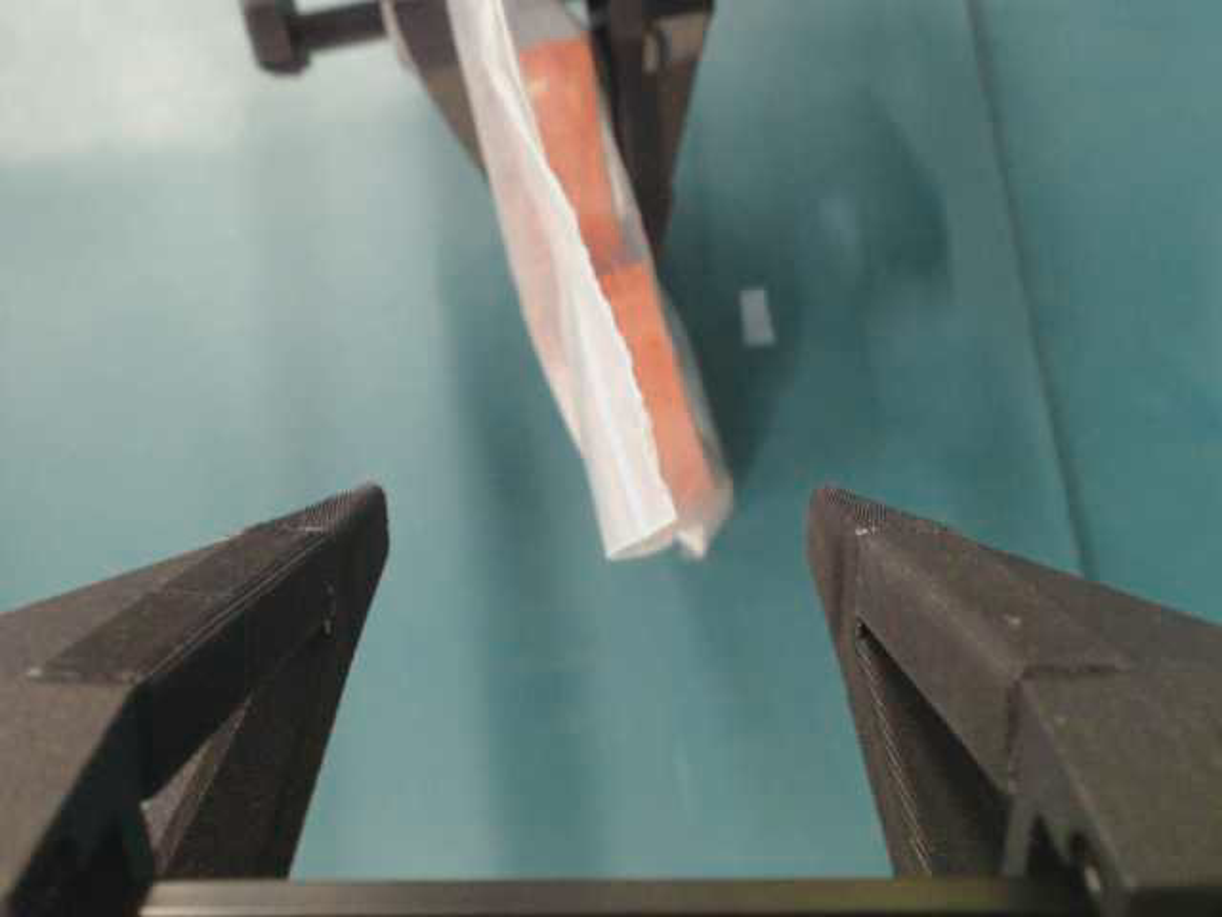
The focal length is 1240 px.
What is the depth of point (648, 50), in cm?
30.8
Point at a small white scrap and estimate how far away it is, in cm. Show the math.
Location: (757, 314)
Endpoints: (752, 287), (760, 348)
Size in the image = sqrt((760 - 752)**2 + (348 - 287)**2) = 62 px
Physical size ~ 2.0 cm
Depth = focal length * physical size / size in the image = 1240 * 2.0 / 62 = 40.0 cm
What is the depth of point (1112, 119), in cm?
40.4
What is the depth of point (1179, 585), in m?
0.38
